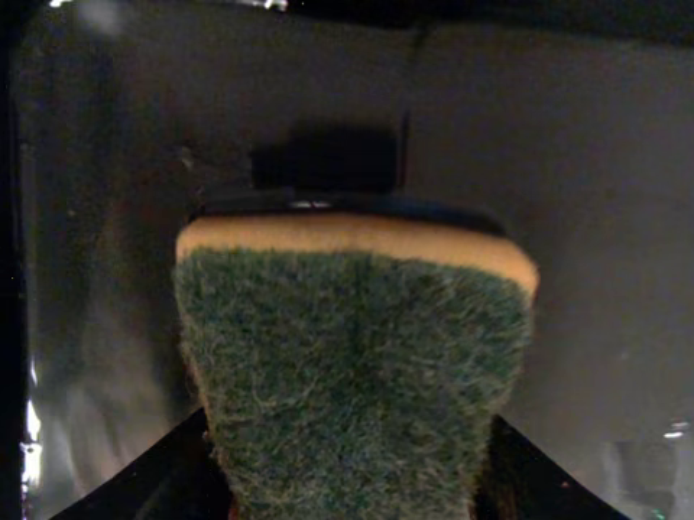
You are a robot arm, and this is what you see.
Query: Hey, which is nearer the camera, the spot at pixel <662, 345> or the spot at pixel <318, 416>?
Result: the spot at pixel <318, 416>
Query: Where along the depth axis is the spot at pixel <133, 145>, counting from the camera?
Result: about 8.9 cm
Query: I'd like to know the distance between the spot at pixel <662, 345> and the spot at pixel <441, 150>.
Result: about 6.6 cm
